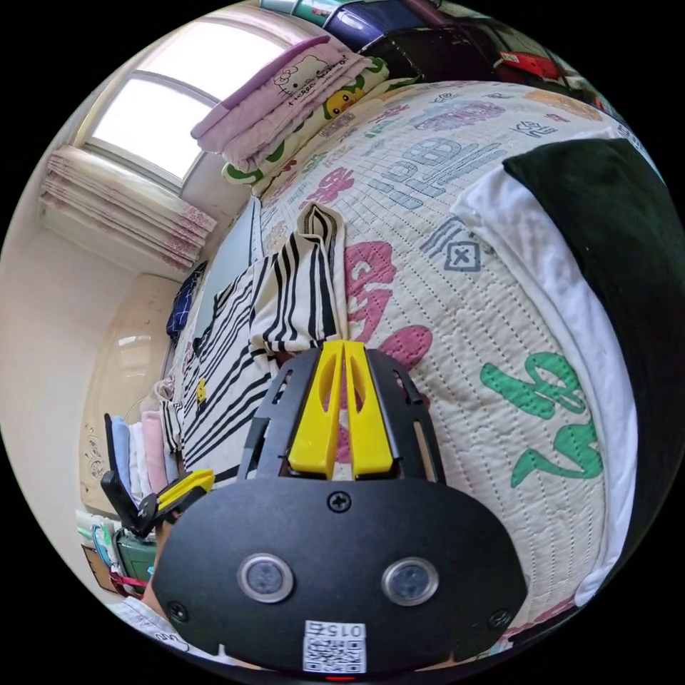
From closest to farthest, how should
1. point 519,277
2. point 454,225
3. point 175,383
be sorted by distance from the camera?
1. point 519,277
2. point 454,225
3. point 175,383

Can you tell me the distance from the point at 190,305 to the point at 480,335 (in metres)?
2.03

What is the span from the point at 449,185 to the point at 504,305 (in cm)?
18.6

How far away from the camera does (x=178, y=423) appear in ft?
2.25

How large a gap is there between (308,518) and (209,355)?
0.59 meters

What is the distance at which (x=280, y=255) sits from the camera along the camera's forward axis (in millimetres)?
348

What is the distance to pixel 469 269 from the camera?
153 mm

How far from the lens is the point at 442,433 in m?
0.15

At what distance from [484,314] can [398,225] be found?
161mm

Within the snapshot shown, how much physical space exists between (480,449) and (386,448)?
0.375ft

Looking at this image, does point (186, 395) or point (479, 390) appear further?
point (186, 395)

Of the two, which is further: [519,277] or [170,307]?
[170,307]

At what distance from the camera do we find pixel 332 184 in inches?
15.22

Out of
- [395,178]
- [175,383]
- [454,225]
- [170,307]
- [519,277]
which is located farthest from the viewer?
[170,307]

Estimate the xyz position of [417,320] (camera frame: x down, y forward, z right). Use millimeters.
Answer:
(-26, 178, 69)

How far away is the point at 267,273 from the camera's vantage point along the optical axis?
0.41 m

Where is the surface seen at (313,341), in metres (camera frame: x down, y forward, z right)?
(-0.009, 0.252, -0.038)

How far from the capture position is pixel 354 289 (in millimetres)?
242

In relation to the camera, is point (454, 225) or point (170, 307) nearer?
point (454, 225)

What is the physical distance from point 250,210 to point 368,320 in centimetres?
133.5

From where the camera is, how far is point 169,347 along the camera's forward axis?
1559 mm

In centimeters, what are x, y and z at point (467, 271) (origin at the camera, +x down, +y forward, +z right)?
(-7.0, 15.5, 11.3)

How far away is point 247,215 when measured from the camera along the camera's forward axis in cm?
98.2
